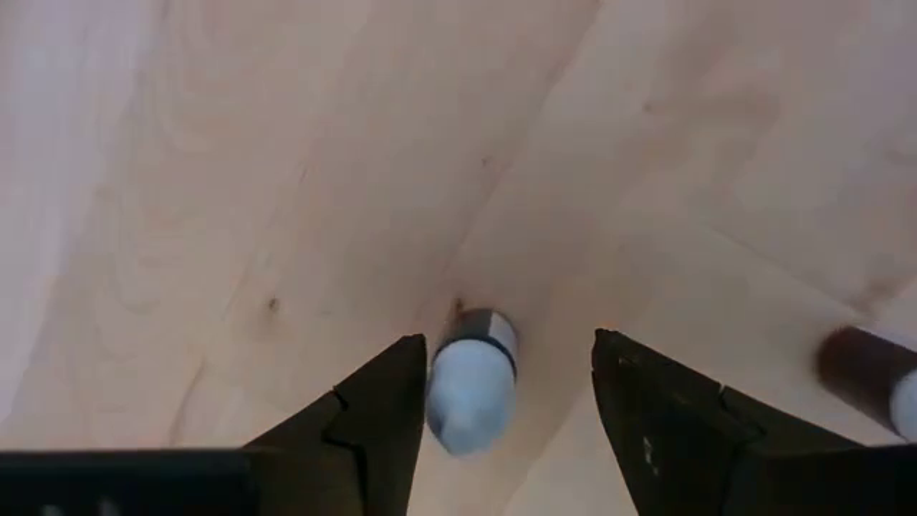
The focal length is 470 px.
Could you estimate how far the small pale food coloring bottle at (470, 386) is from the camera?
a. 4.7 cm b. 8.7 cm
b
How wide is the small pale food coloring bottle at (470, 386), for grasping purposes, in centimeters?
1.7 cm.
